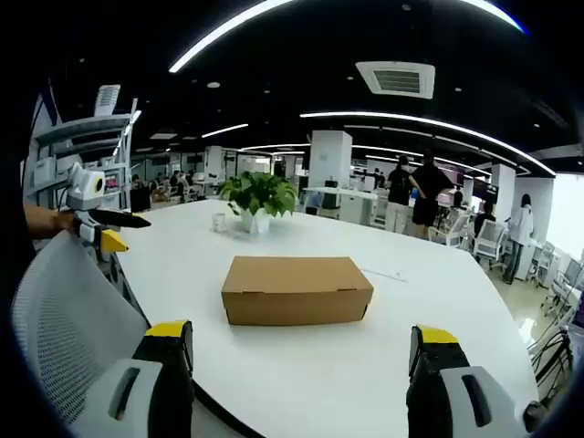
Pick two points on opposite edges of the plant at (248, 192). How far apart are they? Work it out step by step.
True size ≈ 35.4 cm
Endpoints: (220, 192), (295, 194)
Apparent size = √((295 − 220)² + (194 − 192)²) = 75 px
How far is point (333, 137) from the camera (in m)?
5.14
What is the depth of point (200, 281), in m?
0.48
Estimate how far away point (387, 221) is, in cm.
283.7
